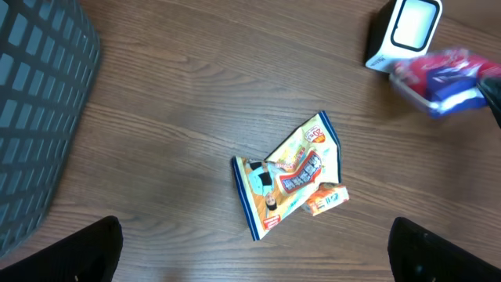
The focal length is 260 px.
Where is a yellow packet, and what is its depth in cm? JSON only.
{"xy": [277, 184], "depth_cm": 41.4}
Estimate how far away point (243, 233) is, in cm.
45.3
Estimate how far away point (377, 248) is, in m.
0.496
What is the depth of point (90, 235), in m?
0.080
